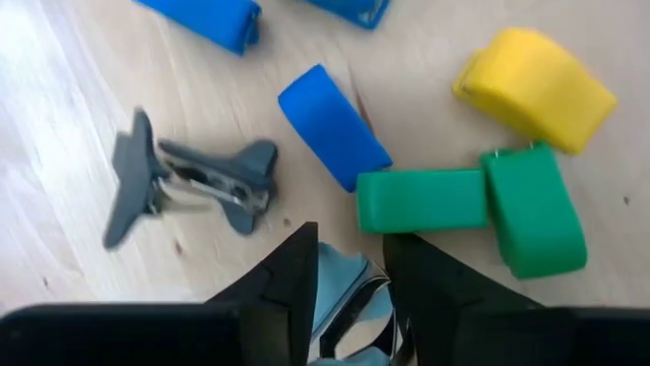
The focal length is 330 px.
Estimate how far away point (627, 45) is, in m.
0.097
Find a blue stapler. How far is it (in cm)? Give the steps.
Location: (334, 126)
Endpoints: (295, 80), (364, 171)
Apparent size = √((364 - 295)² + (171 - 80)²) = 114 px
True size ≈ 3.4 cm
Depth = focal length × true size / apparent size = 330 × 3.4 / 114 = 9.8 cm
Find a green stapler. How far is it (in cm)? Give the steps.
Location: (472, 204)
Endpoints: (356, 203), (485, 199)
Apparent size = √((485 - 356)² + (203 - 199)²) = 129 px
True size ≈ 3.7 cm
Depth = focal length × true size / apparent size = 330 × 3.7 / 129 = 9.5 cm
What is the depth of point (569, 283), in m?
0.106
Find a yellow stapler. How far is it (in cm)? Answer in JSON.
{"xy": [535, 85], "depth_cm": 8.3}
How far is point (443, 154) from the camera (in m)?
0.110
